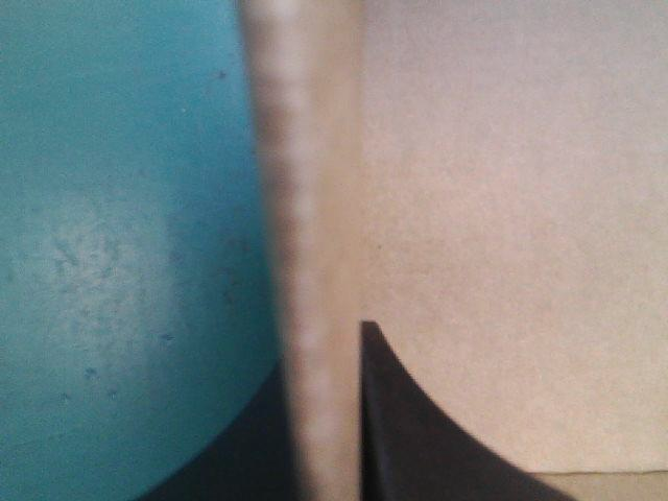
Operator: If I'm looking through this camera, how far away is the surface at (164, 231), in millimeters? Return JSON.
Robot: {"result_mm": 166}
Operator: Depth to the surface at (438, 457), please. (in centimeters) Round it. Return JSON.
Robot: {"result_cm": 7}
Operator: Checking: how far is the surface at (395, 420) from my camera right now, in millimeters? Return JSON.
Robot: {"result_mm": 77}
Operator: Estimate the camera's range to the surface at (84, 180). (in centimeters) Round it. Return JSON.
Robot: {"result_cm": 16}
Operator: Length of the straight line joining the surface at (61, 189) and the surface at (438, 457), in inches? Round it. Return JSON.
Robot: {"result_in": 6}
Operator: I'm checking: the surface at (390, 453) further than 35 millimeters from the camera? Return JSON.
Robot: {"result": true}
